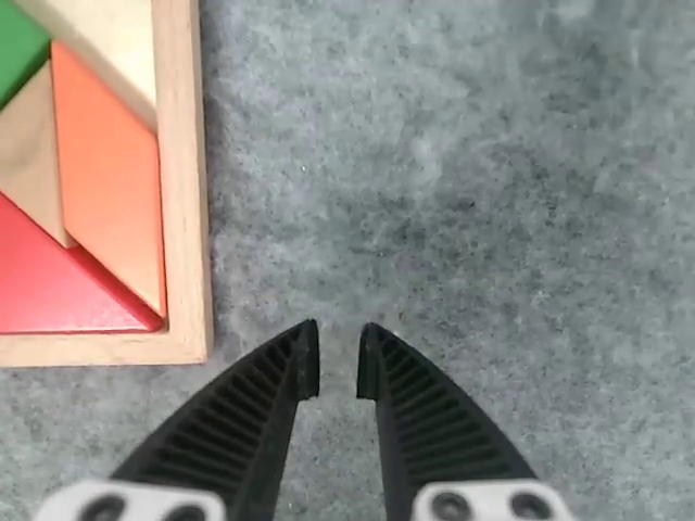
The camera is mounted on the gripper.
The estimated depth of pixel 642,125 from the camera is 14.1 centimeters.
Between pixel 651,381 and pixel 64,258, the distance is 17.7 centimeters.
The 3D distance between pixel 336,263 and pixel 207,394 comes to 5.6 centimeters.
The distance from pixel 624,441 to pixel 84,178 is 17.9 centimeters.
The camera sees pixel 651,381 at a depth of 15.5 centimeters.
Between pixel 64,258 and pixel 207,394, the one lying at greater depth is pixel 64,258.
